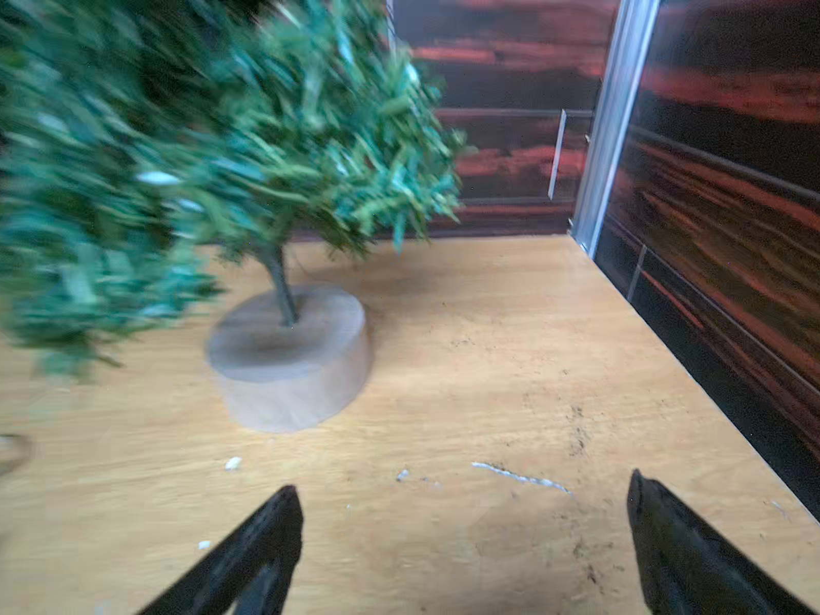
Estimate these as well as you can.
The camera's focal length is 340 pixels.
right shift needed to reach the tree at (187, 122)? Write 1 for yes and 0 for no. 0
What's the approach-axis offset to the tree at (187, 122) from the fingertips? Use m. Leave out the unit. 0.084
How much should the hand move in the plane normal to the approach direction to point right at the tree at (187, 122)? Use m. 0.107 left / 0.087 up
